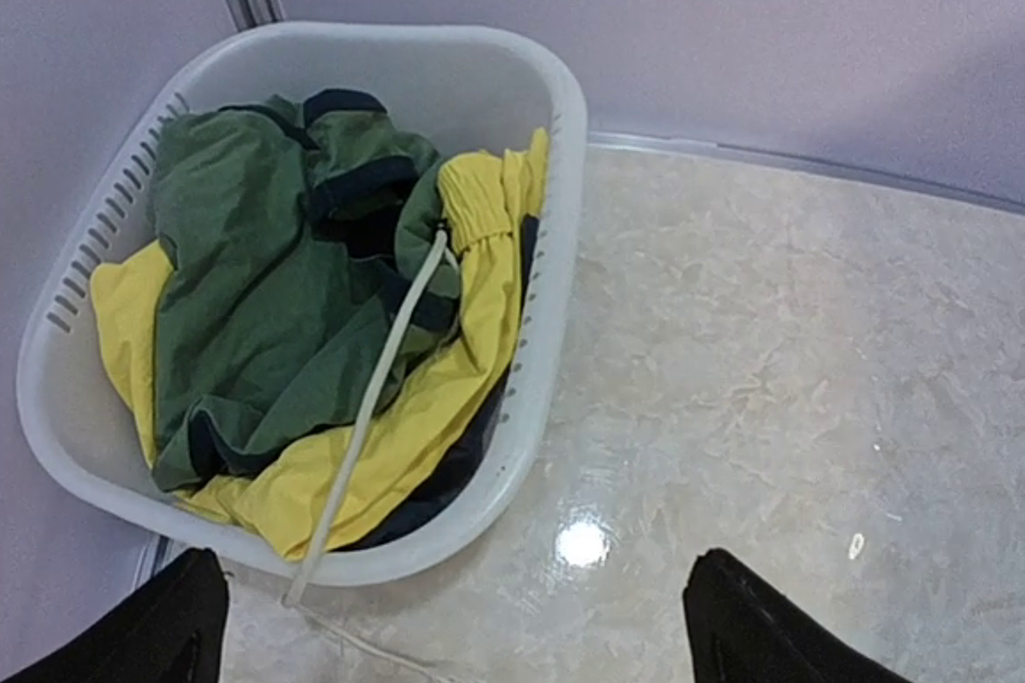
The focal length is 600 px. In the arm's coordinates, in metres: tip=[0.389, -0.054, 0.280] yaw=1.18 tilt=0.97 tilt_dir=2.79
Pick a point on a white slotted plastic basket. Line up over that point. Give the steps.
White slotted plastic basket: at (467, 86)
Spot straight below the gripper: (486, 603)
Gap right in the image ≈ -0.003 m
Gap up in the image ≈ 0.317 m
Image right, in the arm's axes = (cos(yaw), sin(yaw)) = (cos(1.18), sin(1.18)) = (0.381, 0.925)
Image up, in the arm's axes = (-sin(yaw), cos(yaw)) = (-0.925, 0.381)
Move = gap right × image right + gap up × image up = -0.003 × (0.381, 0.925) + 0.317 × (-0.925, 0.381) = (-0.294, 0.118) m
Target = tip + move = (0.389, -0.054) + (-0.294, 0.118) = (0.095, 0.064) m
Distance to move = √((-0.294)² + 0.118²) = 0.317 m
Lined up before the move (within 0.02 m)? 0.317 ≥ 0.02, so no
